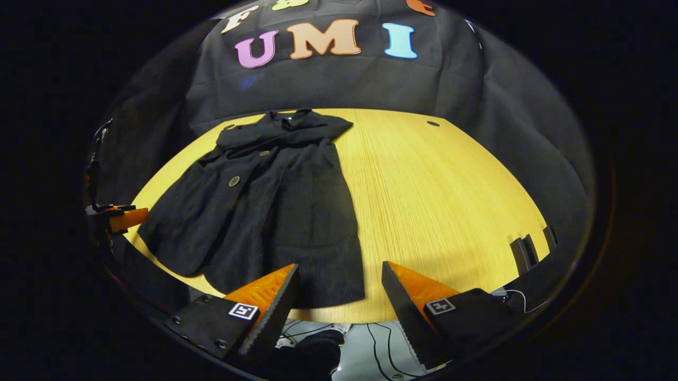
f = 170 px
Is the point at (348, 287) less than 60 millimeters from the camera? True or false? False
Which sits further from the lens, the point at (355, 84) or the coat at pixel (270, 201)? point at (355, 84)
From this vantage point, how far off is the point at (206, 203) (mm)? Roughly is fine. 236
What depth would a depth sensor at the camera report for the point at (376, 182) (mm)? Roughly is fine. 271
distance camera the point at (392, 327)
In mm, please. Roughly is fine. 740
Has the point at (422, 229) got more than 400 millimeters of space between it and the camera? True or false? False
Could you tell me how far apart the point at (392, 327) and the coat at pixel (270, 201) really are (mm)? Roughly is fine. 1043
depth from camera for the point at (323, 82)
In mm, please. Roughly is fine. 649
